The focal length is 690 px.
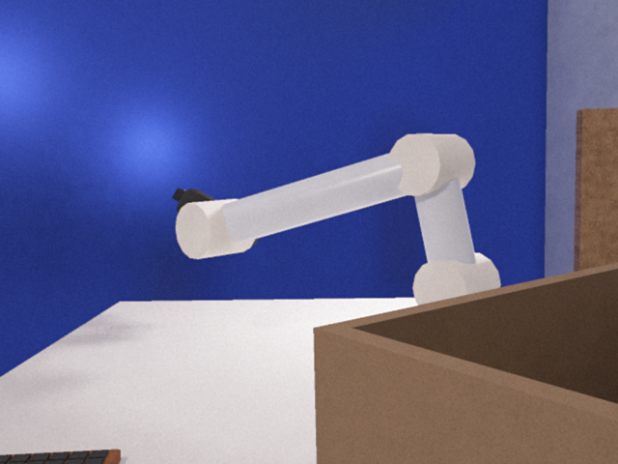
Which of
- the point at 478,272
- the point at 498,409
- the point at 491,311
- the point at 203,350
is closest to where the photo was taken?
the point at 498,409

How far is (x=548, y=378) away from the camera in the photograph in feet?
1.455

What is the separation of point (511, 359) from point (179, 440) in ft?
1.474

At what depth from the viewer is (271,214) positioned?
98.5 centimetres

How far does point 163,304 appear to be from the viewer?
1444mm

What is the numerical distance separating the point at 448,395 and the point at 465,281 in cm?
62.9

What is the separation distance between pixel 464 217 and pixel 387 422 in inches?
25.86

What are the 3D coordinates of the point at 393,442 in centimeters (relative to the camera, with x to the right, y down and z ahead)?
(3.7, 9.2, 30.0)

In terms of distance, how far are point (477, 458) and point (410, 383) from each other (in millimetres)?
41

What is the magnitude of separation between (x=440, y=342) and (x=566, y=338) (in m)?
0.122

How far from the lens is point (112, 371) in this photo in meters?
0.997

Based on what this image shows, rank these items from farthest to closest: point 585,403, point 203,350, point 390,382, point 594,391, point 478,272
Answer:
point 203,350, point 478,272, point 594,391, point 390,382, point 585,403

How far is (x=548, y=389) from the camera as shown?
24.5cm

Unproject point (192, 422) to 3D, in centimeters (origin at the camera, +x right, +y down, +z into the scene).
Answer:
(-13.5, 22.1, 79.7)

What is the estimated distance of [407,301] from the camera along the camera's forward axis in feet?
4.659

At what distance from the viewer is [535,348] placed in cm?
43.2

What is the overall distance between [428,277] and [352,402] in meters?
0.614

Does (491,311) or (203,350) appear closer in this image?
(491,311)

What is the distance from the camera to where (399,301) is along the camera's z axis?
4.666 feet

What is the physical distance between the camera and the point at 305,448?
720 mm

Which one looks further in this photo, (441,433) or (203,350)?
(203,350)

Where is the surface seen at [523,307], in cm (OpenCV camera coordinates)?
(13.2, 4.7, 42.2)

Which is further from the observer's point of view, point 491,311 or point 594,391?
point 594,391
